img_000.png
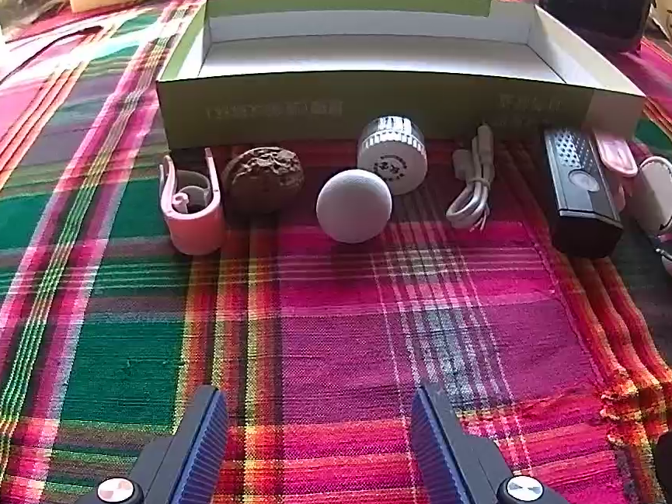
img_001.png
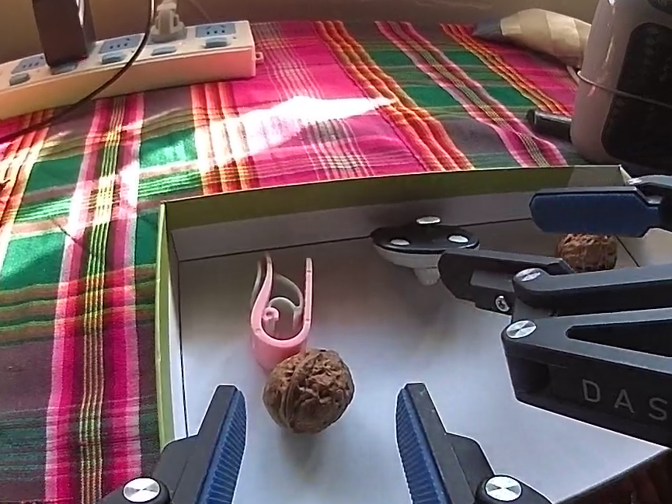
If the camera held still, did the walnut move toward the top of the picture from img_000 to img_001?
no
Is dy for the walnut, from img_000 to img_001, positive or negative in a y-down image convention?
positive
